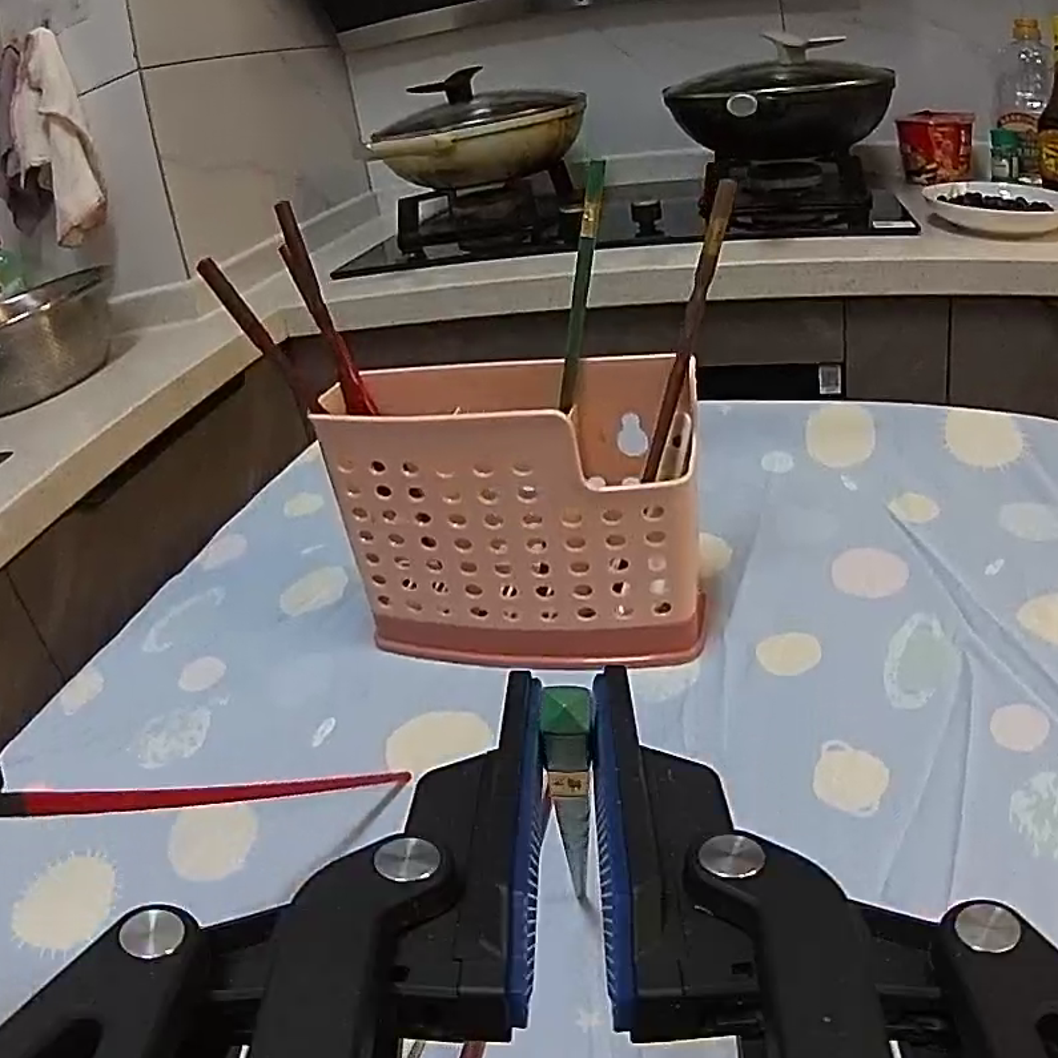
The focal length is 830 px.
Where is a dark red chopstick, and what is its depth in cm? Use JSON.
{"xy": [353, 780], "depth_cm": 36.9}
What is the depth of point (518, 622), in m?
0.421
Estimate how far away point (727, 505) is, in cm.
54.1
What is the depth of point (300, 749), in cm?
39.1
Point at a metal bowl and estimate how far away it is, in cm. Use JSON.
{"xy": [13, 354], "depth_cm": 78.8}
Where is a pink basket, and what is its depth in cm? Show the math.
Location: (501, 534)
Edges: (344, 524), (697, 507)
Apparent span = sqrt((697 - 344)^2 + (524 - 507)^2) = 353 px
Real span ≈ 18.0 cm
Depth = focal length * real span / apparent span = 830 * 18.0 / 353 = 42.3 cm
